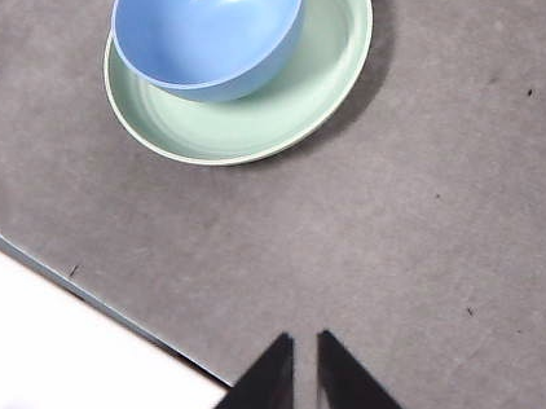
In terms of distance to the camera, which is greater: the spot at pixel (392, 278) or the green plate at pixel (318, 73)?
the green plate at pixel (318, 73)
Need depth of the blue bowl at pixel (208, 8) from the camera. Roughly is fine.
443 millimeters
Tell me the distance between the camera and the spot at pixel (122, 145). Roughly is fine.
443 millimeters
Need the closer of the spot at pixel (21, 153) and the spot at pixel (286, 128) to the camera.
the spot at pixel (286, 128)
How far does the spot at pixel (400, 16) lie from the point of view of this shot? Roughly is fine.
416 millimeters
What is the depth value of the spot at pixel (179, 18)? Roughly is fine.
440 millimeters
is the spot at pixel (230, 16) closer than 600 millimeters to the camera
yes
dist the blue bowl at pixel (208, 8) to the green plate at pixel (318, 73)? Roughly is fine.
102 millimeters
